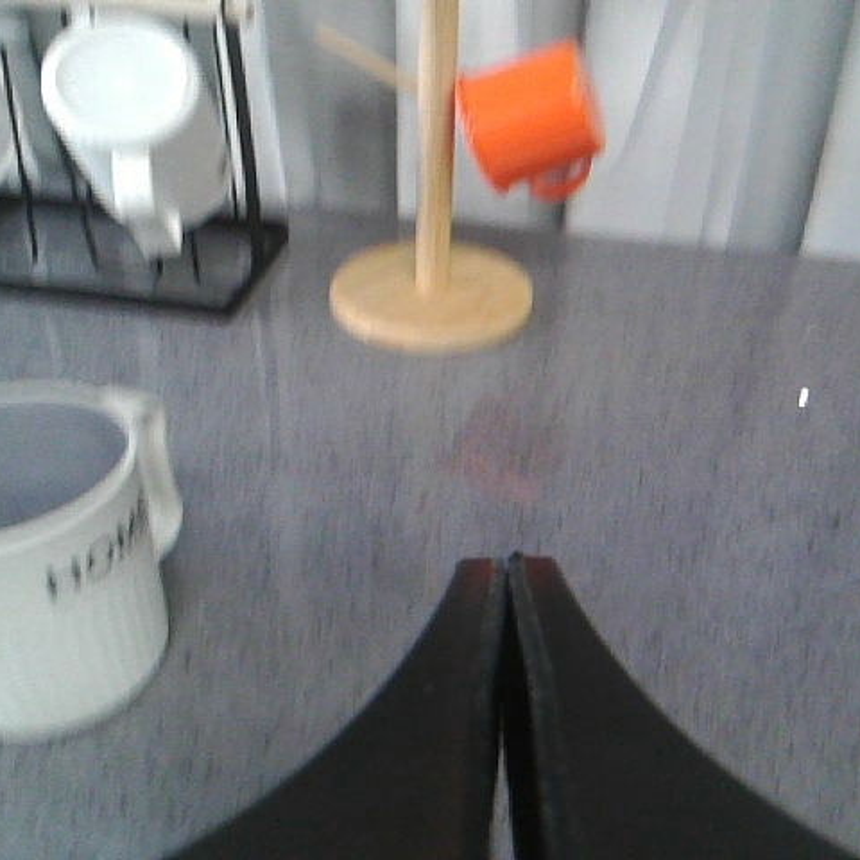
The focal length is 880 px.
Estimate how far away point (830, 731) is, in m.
0.337
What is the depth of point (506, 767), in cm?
10.3
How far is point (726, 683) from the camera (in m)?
0.351
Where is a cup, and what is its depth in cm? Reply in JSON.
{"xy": [531, 115], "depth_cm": 49.2}
